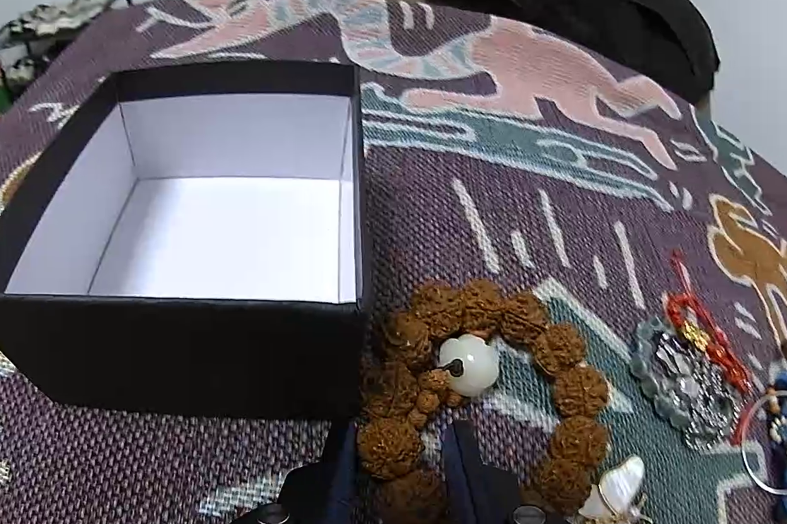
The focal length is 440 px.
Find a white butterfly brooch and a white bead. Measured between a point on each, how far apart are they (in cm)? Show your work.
White butterfly brooch: at (617, 494), depth: about 12.6 cm
White bead: at (469, 365), depth: about 13.5 cm
Difference across the image: about 6.9 cm
Depth difference = 13.5 - 12.6 = 0.9 cm
Total distance = sqrt(difference across the image^2 + depth difference^2) = sqrt(6.9^2 + 0.9^2) = 7.0 cm
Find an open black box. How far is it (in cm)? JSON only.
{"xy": [169, 339], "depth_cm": 8.7}
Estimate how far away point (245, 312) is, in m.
0.08
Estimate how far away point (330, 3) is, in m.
0.29
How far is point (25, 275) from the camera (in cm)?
9.1
